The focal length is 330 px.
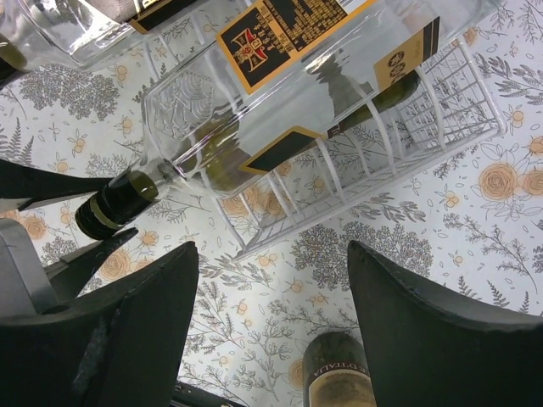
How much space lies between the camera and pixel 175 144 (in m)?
0.17

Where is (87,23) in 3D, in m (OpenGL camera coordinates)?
(-0.103, 0.101, -0.180)

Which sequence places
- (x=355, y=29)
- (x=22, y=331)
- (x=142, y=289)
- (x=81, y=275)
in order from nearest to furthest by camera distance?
(x=22, y=331) → (x=142, y=289) → (x=355, y=29) → (x=81, y=275)

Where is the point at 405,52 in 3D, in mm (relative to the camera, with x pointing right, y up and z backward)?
(68, 80, -171)

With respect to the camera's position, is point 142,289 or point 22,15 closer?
point 142,289

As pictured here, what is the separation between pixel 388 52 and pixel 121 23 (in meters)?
0.14

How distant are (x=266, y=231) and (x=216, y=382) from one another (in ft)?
0.65

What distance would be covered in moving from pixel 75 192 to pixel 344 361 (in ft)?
0.86

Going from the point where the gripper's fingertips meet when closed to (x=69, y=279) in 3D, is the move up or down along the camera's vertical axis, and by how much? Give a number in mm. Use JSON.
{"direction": "down", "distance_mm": 19}

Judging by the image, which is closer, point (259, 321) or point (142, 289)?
point (142, 289)

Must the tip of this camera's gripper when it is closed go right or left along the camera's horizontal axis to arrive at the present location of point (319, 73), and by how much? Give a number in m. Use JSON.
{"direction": "right", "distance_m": 0.024}

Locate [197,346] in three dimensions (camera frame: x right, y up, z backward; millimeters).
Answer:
(-92, -165, -392)

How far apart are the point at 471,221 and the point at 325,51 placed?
29.0cm

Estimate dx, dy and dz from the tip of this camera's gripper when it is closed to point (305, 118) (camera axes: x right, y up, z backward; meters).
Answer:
(0.018, 0.067, -0.028)

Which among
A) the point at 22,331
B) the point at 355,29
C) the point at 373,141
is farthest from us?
the point at 373,141

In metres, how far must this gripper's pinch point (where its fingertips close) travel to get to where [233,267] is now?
0.24

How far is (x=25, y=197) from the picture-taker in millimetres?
160

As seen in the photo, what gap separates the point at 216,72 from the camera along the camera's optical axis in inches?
6.68

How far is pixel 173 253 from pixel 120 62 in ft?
1.09

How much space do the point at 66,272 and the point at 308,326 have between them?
0.904 ft

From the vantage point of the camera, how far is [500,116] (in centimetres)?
20.9

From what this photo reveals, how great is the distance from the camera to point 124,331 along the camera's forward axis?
0.08 metres

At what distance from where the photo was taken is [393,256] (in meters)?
0.37

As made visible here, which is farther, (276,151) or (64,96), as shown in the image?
(64,96)

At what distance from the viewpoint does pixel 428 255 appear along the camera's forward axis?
36.6 centimetres

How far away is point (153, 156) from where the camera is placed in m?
0.18

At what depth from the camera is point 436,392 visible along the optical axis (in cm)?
7.1
